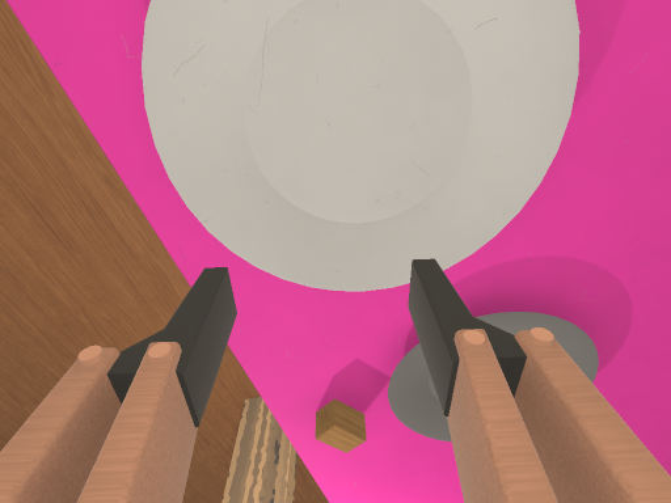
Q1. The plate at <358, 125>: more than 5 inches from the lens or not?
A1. yes

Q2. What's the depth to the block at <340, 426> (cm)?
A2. about 34.8 centimetres

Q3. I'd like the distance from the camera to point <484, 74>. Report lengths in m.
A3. about 0.200 metres

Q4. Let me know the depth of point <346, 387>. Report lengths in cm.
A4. about 36.0 centimetres

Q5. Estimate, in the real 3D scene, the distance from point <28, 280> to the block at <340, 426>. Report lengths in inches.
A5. about 60.9 inches

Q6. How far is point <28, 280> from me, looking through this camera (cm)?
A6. about 136.1 centimetres

